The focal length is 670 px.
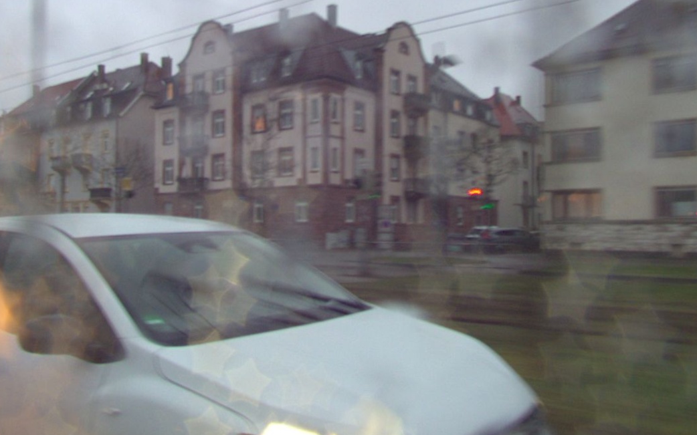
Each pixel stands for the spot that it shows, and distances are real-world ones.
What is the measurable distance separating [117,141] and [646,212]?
148ft

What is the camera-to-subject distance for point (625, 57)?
1404 inches

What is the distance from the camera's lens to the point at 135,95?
6292cm

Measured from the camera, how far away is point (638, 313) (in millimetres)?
10402

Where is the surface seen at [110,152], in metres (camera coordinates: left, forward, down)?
(22.89, 61.57, -6.11)

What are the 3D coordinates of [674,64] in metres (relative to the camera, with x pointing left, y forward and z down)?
(-15.75, 34.53, -7.31)

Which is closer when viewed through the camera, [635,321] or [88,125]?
[635,321]

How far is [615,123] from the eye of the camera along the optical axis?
35.9 m

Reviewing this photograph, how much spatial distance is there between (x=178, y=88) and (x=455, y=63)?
132ft

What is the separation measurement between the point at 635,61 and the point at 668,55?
1.46 m

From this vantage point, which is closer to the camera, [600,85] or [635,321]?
[635,321]

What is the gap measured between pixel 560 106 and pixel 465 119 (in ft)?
86.6

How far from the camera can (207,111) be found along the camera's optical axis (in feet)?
174

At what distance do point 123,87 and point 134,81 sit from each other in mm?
1625

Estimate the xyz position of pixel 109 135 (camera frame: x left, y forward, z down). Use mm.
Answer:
(22946, 61666, -7700)

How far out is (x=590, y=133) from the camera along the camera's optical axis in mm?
36603

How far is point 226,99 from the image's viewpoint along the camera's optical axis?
5201 centimetres

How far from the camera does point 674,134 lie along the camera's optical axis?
3512 centimetres

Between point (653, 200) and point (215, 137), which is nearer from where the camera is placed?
point (653, 200)

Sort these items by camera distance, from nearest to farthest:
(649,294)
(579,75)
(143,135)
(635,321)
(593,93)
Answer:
(635,321)
(649,294)
(579,75)
(593,93)
(143,135)

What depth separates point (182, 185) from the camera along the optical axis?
53.8 metres

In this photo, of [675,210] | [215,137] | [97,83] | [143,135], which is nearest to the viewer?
[675,210]

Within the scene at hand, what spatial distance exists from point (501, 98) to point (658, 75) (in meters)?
47.1
